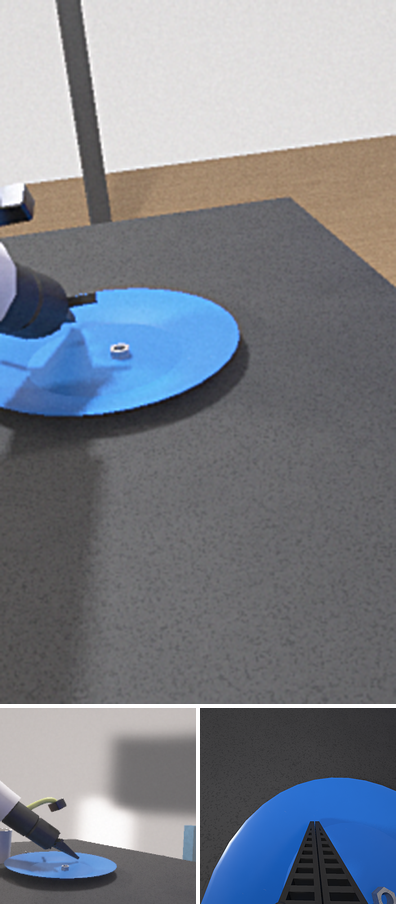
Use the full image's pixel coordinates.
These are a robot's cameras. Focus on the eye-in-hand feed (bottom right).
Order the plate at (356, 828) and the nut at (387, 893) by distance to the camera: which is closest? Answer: The nut is the nearer one.
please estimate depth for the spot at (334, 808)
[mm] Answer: Its depth is about 151 millimetres.
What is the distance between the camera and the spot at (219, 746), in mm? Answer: Close to 196 millimetres.
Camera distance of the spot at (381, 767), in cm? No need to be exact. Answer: The spot at (381, 767) sits about 21 centimetres away.
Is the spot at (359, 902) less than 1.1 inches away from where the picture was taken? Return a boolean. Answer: False
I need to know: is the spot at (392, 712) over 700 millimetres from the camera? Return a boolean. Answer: False
